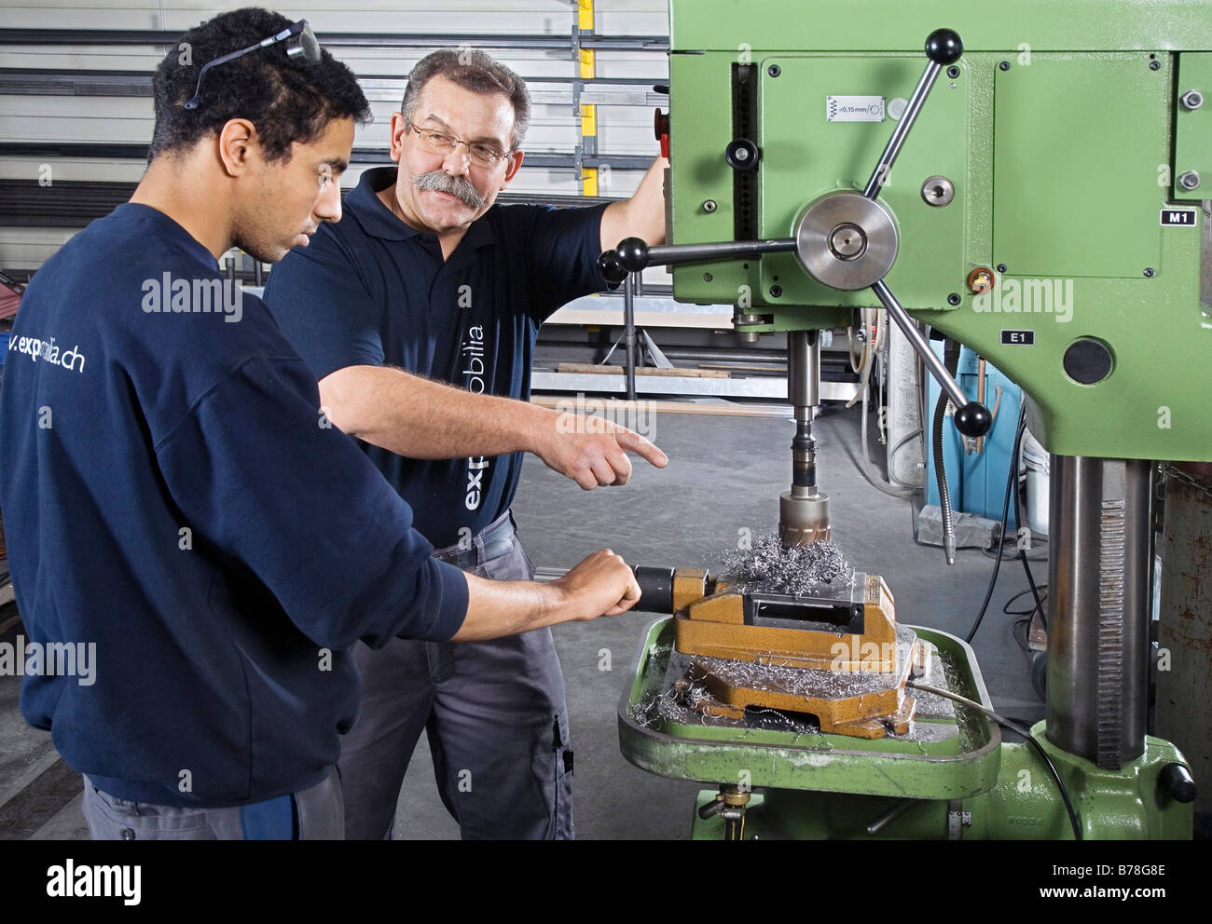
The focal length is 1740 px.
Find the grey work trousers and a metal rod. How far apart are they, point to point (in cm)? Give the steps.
Grey work trousers: pixel (465, 730), depth ≈ 246.0 cm
Metal rod: pixel (1098, 608), depth ≈ 203.5 cm
Difference across the image ≈ 80.3 cm
Depth difference = 246.0 − 203.5 = 42.5 cm
Straight-line distance = √(difference across the image² + depth difference²) = √(80.3² + 42.5²) = 90.9 cm
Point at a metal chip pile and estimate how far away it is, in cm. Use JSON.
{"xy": [788, 567], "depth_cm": 200.8}
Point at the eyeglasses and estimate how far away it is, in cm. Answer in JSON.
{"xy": [294, 49], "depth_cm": 181.3}
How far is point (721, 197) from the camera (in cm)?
191.6
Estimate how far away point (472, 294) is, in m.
2.45
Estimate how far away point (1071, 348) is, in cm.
190.5
